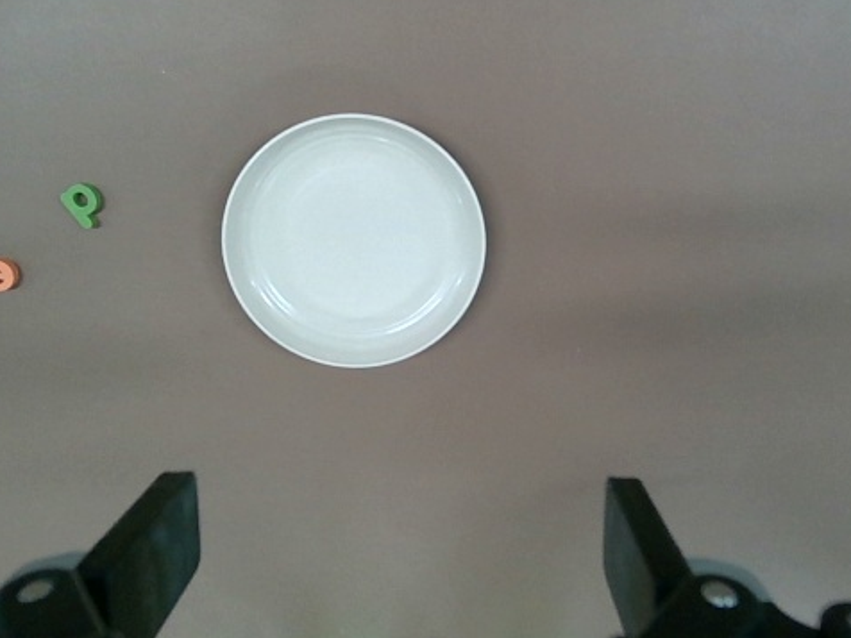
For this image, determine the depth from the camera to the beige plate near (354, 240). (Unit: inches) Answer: 21 in
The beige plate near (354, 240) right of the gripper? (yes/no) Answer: no
